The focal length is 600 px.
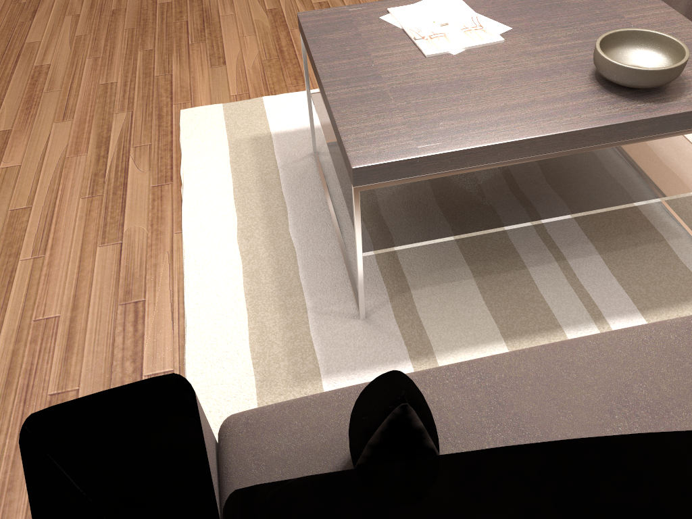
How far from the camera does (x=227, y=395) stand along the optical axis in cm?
160

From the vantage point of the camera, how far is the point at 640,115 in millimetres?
1438

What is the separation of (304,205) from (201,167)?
48 centimetres

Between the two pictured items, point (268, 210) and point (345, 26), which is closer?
point (345, 26)

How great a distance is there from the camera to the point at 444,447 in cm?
88

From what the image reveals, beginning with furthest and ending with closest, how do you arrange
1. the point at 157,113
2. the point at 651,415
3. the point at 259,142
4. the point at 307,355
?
the point at 157,113 > the point at 259,142 > the point at 307,355 > the point at 651,415

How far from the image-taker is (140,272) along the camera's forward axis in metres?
1.95

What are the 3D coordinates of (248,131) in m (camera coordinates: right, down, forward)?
(-0.40, -0.53, 2.47)

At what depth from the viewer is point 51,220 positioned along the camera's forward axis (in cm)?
215

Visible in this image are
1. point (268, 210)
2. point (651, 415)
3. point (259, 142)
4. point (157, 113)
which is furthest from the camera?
point (157, 113)

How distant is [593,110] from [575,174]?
0.32m

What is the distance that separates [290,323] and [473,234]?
58cm

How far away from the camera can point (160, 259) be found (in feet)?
6.51

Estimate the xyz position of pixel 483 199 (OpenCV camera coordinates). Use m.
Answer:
(0.39, -0.17, 1.70)

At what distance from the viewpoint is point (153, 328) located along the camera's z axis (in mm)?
1780

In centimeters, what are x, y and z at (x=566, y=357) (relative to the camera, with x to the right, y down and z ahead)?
(36, 16, 98)

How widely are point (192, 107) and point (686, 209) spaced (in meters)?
1.97

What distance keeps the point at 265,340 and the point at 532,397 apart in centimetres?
94

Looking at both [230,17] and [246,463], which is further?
[230,17]

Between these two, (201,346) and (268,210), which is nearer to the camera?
(201,346)

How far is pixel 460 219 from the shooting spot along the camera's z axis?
164 centimetres

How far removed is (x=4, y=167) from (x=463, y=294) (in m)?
1.88

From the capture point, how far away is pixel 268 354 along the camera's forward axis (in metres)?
1.68
